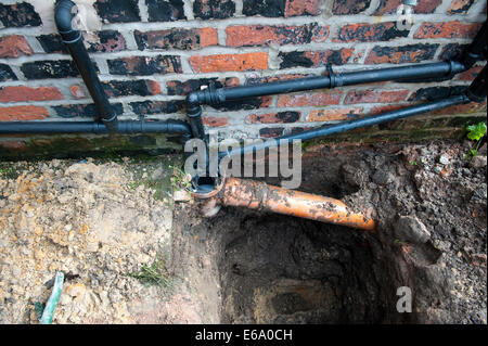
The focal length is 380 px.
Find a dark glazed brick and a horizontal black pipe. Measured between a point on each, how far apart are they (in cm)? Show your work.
Dark glazed brick: pixel (91, 45), depth ~ 93.2 cm
Horizontal black pipe: pixel (328, 82), depth ~ 105.1 cm
Gap across the image ~ 60.4 cm
Depth gap = 105.1 - 93.2 = 11.9 cm
Distance = sqrt(gap across the image**2 + depth gap**2) = sqrt(60.4**2 + 11.9**2) = 61.6 cm
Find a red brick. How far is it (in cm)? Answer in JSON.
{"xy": [274, 35], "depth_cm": 96.3}
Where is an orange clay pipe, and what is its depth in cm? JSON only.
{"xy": [287, 202], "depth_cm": 122.7}
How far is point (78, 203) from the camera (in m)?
1.070
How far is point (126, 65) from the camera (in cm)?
98.6
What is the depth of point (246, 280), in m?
1.634
